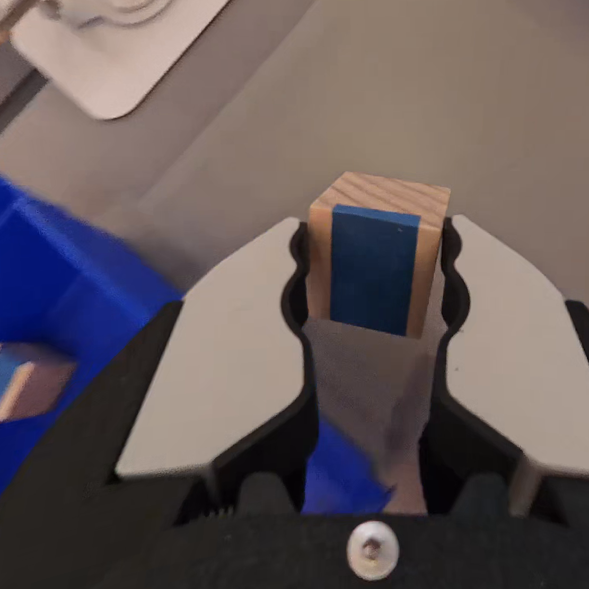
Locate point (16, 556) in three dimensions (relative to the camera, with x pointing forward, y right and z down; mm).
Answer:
(64, -32, 31)

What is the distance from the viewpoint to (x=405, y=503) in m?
0.277

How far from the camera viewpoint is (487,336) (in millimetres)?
78

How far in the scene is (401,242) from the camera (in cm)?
11.7

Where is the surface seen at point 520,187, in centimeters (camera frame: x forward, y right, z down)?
(26.7, 15.9, -7.5)

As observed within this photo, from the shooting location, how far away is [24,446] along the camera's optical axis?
37.6 cm

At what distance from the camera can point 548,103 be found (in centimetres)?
26.4

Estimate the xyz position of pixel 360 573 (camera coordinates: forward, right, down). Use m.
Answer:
(0.051, 0.008, 0.031)

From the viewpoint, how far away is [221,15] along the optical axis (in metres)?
0.367

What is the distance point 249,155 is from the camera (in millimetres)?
343

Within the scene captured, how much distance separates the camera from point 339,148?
31.7 centimetres

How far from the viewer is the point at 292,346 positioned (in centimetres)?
8.4
